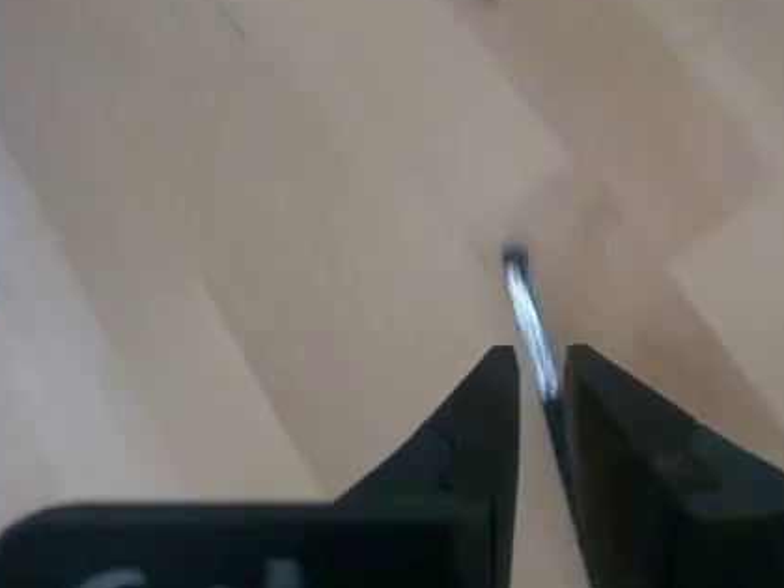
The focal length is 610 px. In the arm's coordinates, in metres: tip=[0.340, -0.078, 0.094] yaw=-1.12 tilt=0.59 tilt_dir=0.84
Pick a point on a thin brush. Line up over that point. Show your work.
Thin brush: at (527, 323)
Going straight down, the gripper lands at: (585, 386)
Gap right in the image ≈ -0.018 m
Gap up in the image ≈ 0.021 m
Image right, in the arm's axes = (cos(yaw), sin(yaw)) = (cos(-1.12), sin(-1.12)) = (0.436, -0.900)
Image up, in the arm's axes = (-sin(yaw), cos(yaw)) = (0.900, 0.436)
Move = gap right × image right + gap up × image up = -0.018 × (0.436, -0.900) + 0.021 × (0.900, 0.436) = (0.011, 0.025) m
Goal = tip + move = (0.340, -0.078) + (0.011, 0.025) = (0.351, -0.053) m
Distance to move = √(0.011² + 0.025²) = 0.027 m
Lined up already (within 0.02 m)? 0.027 ≥ 0.02, so no
